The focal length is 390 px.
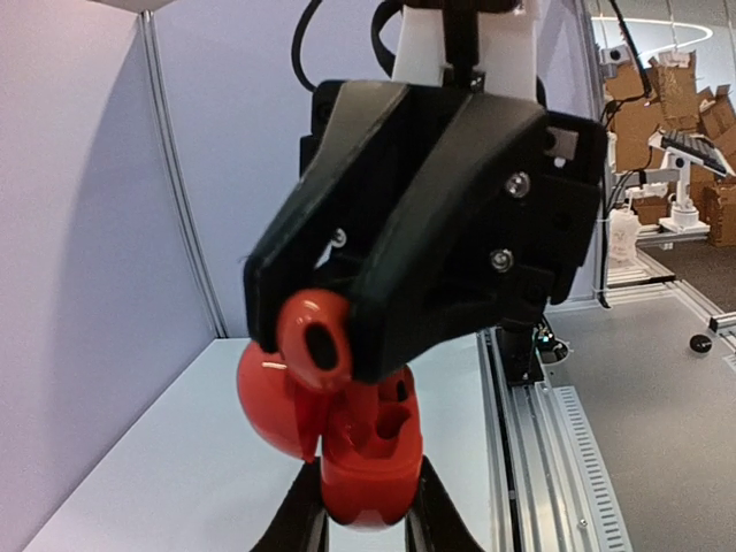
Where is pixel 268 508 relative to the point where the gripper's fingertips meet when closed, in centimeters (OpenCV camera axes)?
(-13.6, 28.4, 38.1)

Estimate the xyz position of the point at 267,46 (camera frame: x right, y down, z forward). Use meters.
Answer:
(-0.226, -0.521, 0.792)

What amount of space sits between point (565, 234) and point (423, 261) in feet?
0.238

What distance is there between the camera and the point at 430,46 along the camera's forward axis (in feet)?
0.362

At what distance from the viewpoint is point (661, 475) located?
0.369 m

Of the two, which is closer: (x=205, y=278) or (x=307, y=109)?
(x=307, y=109)

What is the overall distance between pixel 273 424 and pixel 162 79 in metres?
1.076

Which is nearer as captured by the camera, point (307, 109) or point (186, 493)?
point (186, 493)

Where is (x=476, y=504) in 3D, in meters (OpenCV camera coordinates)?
(0.144, 0.299, 0.429)

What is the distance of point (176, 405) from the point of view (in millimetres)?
747

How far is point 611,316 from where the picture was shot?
0.764m

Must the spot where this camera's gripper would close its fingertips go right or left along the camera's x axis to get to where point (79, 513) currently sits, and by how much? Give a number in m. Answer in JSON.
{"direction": "left", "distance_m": 0.478}

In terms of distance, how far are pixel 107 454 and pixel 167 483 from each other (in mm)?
192

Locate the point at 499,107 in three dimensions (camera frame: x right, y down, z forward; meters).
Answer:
(0.032, -0.039, 0.085)

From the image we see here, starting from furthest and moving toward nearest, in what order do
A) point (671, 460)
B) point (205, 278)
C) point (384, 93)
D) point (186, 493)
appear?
point (205, 278) → point (186, 493) → point (671, 460) → point (384, 93)

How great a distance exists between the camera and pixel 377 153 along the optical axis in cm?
9.0

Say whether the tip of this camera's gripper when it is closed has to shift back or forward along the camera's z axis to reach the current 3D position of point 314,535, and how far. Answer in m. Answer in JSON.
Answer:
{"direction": "back", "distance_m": 0.020}

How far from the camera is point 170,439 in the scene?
2.093 ft

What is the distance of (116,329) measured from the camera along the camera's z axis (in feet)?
2.322

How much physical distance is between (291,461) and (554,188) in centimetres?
58.8

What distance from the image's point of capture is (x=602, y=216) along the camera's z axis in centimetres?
77.6

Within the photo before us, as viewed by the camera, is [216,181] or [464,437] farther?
[216,181]

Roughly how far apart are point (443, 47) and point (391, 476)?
11.7 centimetres

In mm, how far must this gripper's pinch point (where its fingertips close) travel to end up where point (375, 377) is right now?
53

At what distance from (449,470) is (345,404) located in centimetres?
50.6

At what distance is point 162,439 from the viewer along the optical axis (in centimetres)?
63.9

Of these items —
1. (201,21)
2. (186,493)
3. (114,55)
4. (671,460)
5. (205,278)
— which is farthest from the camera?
(205,278)
